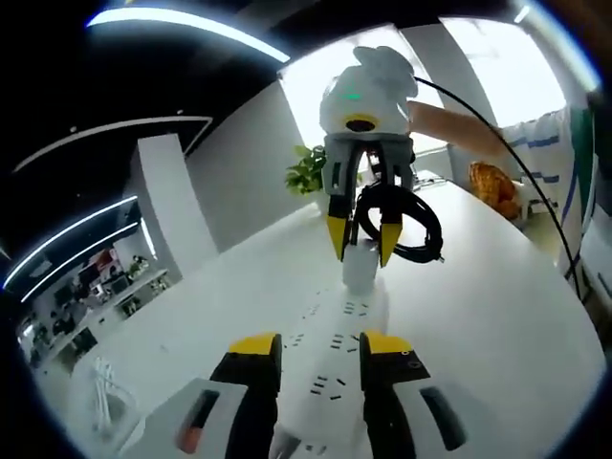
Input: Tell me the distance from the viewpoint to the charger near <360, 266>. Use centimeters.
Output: I'd say 22.9 centimeters.
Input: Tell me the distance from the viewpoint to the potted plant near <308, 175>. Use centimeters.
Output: I'd say 92.0 centimeters.
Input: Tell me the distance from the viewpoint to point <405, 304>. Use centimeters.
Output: I'd say 20.6 centimeters.
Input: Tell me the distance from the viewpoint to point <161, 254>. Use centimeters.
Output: I'd say 223.8 centimeters.
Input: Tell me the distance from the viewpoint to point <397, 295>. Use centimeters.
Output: I'd say 22.7 centimeters.
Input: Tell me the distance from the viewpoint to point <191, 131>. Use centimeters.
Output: I'd say 241.6 centimeters.
